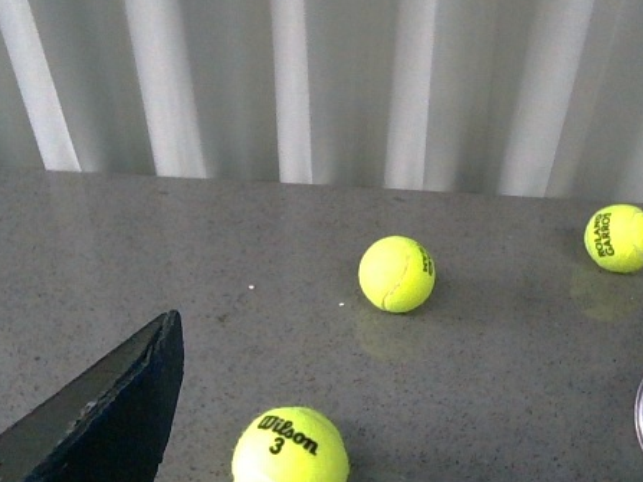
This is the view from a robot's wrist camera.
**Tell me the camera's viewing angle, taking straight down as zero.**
56°.

